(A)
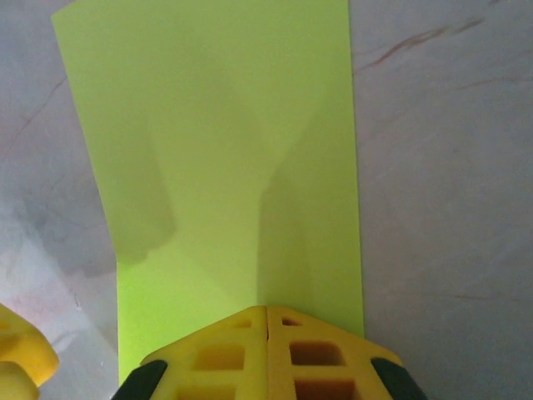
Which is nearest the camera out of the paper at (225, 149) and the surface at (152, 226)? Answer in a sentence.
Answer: The paper at (225, 149) is the nearer one.
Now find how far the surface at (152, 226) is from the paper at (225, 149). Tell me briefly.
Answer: Best guess: 1.8 inches.
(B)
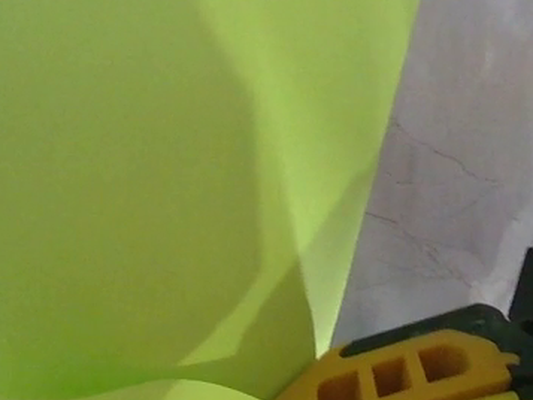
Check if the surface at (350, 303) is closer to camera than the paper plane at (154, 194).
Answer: No.
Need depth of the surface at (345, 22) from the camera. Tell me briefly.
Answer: 5.0 inches.
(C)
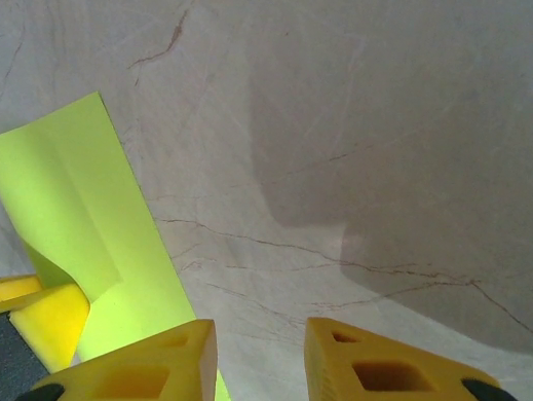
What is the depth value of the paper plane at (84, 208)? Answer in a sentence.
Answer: It's about 6.4 inches away.
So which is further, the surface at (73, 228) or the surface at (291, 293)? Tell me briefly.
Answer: Looks like the surface at (73, 228).
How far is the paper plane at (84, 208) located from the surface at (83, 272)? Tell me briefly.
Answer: Straight line: 1.5 inches.
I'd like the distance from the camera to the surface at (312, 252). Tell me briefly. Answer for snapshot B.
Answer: Maybe 5.2 inches.
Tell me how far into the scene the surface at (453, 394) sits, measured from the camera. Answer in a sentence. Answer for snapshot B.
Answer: That's 4.4 inches.
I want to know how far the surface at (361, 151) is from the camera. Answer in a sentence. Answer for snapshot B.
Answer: It's about 5.5 inches away.
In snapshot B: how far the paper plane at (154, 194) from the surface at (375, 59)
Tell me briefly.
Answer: Around 2.6 inches, point to point.
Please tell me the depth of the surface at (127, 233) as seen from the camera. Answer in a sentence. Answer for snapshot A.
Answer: I'd say 4.7 inches.
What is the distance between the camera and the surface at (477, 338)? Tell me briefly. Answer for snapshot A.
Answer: Roughly 2.5 inches.
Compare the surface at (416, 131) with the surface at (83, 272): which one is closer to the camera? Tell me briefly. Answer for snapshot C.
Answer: The surface at (416, 131), it seems.
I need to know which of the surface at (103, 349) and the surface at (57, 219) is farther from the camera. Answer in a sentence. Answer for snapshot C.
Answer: The surface at (103, 349) is the farther one.
